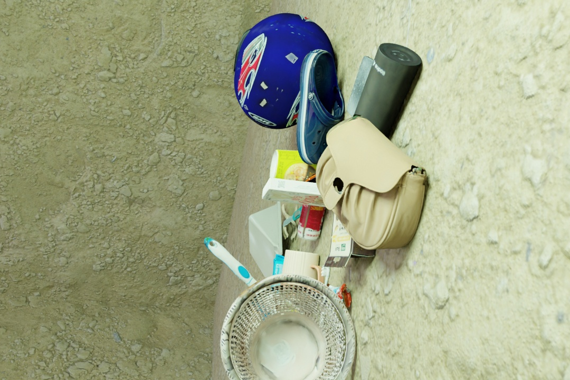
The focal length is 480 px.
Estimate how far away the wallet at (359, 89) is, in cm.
93.1
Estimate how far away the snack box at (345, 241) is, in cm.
84.3
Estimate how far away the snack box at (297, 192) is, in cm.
101.7
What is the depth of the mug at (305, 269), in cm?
108.4
